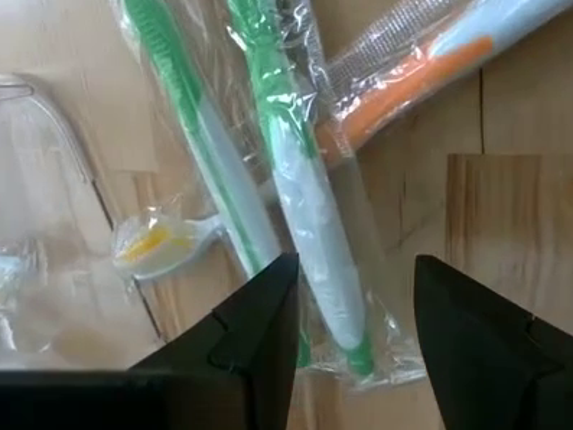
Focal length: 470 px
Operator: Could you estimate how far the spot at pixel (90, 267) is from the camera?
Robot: 0.174m
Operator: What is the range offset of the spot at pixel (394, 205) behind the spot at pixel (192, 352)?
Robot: 0.059m
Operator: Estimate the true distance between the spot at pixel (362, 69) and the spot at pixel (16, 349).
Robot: 0.175m
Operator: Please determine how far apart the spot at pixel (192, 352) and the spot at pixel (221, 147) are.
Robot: 0.070m
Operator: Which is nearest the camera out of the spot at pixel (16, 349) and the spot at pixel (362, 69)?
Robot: the spot at pixel (362, 69)
